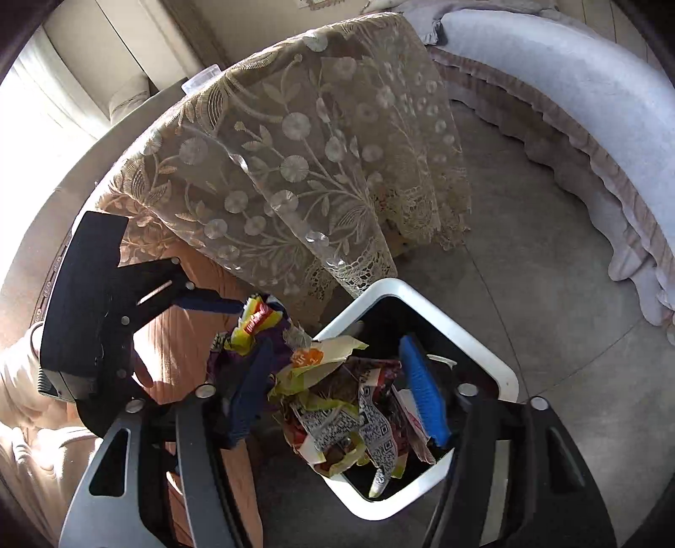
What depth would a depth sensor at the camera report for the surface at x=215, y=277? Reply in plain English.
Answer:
Depth: 13.1 inches.
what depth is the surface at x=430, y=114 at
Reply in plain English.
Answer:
It's 12.8 inches away.
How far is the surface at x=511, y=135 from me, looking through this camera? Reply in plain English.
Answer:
Estimated at 27.1 inches.
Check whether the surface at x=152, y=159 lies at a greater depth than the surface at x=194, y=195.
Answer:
No.
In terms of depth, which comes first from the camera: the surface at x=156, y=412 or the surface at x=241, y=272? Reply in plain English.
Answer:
The surface at x=156, y=412 is closest.
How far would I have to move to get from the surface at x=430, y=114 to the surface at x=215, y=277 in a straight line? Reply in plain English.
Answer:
It's about 15.9 inches.
